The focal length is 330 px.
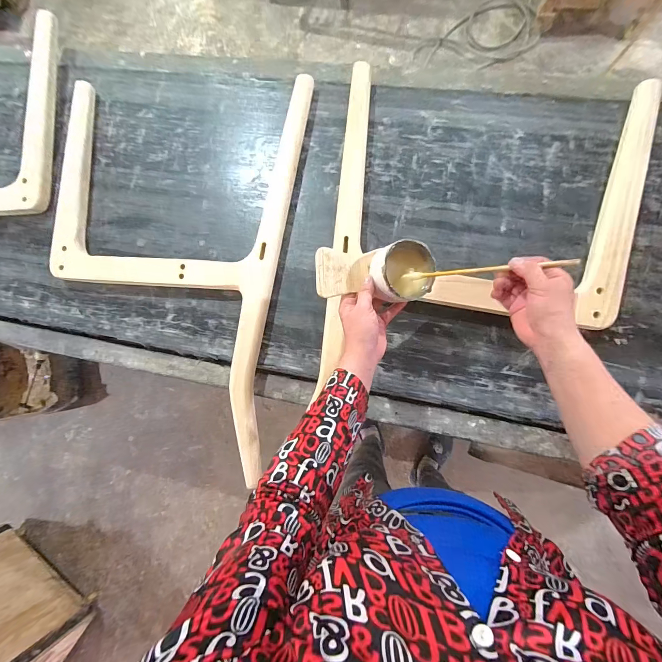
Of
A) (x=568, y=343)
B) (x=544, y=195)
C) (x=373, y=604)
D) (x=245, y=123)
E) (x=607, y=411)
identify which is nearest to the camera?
(x=373, y=604)

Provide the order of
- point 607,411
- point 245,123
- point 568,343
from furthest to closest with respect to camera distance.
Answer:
point 245,123 → point 568,343 → point 607,411

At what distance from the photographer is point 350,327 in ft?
1.503

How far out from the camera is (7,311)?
29.25 inches

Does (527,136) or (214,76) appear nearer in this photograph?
(527,136)

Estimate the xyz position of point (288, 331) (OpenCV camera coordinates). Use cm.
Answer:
(-8.1, 0.2, 64.1)

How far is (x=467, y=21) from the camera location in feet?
4.530

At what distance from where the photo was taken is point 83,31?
1645mm

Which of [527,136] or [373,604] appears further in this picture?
[527,136]

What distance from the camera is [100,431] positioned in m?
1.457

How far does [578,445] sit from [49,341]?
38.16 inches

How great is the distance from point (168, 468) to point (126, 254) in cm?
104.3

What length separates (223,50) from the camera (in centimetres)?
158.1

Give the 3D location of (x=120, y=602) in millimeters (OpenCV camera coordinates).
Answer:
(-858, 1111, 1313)

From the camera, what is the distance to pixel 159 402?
1.426 meters

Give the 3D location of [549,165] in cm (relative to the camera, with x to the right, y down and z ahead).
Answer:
(39.2, -29.4, 60.5)

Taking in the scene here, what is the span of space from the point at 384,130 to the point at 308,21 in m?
1.322

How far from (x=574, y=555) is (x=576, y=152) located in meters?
1.183

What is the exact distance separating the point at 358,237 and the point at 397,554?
1.669 feet

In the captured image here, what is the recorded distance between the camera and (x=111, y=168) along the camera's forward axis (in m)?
0.749

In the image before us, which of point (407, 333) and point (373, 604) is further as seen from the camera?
point (407, 333)

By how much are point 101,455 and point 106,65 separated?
142.3 centimetres

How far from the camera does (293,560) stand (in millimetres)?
277
